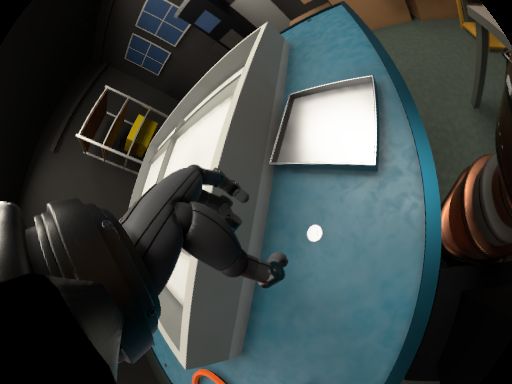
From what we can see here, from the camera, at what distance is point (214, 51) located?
3343 millimetres

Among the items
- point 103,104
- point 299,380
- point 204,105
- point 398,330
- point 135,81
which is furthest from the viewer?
point 135,81

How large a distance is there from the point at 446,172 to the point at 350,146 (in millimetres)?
1027

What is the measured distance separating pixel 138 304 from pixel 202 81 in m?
1.306

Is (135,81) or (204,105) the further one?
(135,81)

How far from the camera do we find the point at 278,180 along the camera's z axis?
47.6 centimetres

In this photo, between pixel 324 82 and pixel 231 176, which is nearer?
pixel 231 176

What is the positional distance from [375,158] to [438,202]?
0.480 feet

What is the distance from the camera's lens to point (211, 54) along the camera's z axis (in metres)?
3.437

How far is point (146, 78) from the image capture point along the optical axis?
13.677 feet

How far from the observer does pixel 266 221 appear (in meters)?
0.460

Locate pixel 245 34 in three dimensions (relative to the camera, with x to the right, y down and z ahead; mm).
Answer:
(-182, -2733, 2227)

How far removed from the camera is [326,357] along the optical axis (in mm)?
225

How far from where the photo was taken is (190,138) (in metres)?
1.057

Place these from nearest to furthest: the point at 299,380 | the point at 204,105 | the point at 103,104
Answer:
the point at 299,380 → the point at 204,105 → the point at 103,104

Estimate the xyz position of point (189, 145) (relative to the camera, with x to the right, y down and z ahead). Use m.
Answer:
(-0.409, -0.286, 1.017)

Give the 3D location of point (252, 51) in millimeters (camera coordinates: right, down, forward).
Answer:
(-13, -519, 513)

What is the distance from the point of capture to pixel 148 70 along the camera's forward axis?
148.83 inches

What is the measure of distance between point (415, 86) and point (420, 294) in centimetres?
163.9

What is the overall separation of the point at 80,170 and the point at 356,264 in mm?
5675

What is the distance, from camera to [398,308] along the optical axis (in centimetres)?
18.4

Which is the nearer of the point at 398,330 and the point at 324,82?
the point at 398,330

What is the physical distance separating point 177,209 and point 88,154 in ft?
17.152
